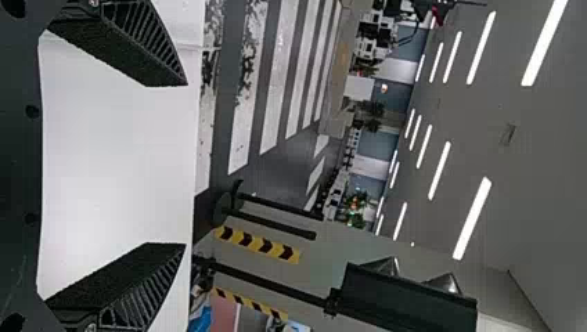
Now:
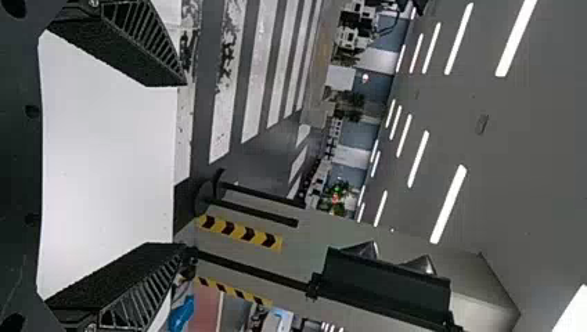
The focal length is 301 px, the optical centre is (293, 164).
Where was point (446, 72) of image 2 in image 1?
[468, 82]
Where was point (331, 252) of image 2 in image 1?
[351, 268]
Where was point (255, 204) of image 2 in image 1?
[273, 215]
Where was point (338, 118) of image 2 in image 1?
[356, 128]
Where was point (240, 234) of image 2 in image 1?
[257, 246]
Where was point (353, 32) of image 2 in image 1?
[372, 43]
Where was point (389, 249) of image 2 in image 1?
[410, 265]
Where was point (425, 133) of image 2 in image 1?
[447, 144]
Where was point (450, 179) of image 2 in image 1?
[474, 191]
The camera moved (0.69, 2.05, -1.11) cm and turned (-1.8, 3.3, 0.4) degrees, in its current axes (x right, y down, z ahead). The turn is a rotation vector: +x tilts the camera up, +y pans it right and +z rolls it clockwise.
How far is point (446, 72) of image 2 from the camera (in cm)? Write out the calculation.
Match in image 1: (468, 82)
Lens distortion: small
Without the rotation = (468, 82) rotated by (1.8, -3.3, -0.4) degrees = (446, 73)
Disparity in y = 73 - 72 = 1 px, too small to triangulate
Depth ~ 585.5 cm
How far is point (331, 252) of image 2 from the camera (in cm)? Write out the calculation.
Match in image 1: (351, 268)
Lens distortion: small
Without the rotation = (351, 268) rotated by (1.8, -3.3, -0.4) degrees = (333, 256)
Disparity in y = 256 - 252 = 4 px, too small to triangulate
Depth ~ 177.6 cm
